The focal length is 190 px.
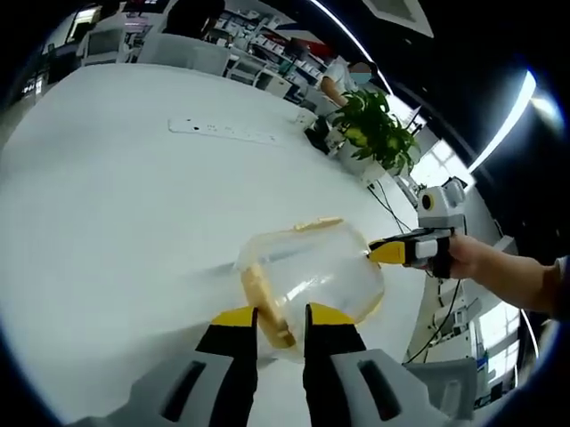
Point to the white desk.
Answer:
[116,222]

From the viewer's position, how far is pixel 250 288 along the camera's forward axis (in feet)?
0.390

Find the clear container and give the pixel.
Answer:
(312,277)

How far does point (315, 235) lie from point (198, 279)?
0.397 feet

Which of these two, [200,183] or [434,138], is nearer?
[200,183]

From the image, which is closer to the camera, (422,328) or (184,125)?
(184,125)

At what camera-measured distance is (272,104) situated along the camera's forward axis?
724 millimetres

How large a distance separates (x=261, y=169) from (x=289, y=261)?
0.762 feet

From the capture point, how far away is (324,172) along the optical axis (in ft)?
1.702

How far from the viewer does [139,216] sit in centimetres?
15.9

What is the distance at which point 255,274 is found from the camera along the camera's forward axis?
12.0cm

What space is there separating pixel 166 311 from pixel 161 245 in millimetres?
66

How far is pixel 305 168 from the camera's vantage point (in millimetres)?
453

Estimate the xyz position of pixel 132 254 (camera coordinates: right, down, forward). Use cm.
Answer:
(-14.2, 3.3, 13.4)

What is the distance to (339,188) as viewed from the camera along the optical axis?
51.1 cm

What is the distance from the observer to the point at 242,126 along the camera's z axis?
0.412 meters

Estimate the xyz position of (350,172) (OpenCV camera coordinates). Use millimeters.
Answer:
(262, -185, 678)

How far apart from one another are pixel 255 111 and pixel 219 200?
441mm

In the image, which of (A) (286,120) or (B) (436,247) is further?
(A) (286,120)
